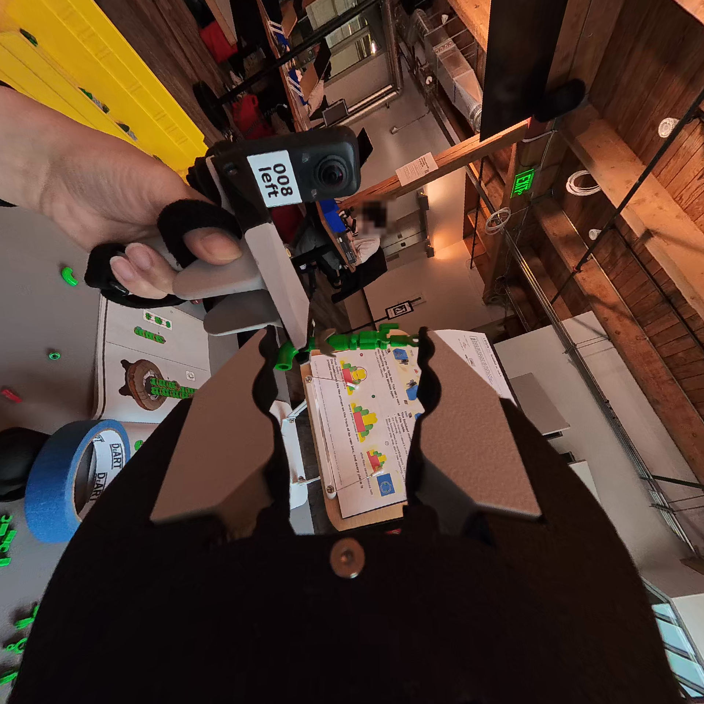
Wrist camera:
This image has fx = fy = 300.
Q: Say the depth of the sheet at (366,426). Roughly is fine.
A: around 526 millimetres
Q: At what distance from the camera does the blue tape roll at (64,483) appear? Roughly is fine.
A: around 223 millimetres
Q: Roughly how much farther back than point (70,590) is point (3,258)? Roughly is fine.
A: around 243 millimetres
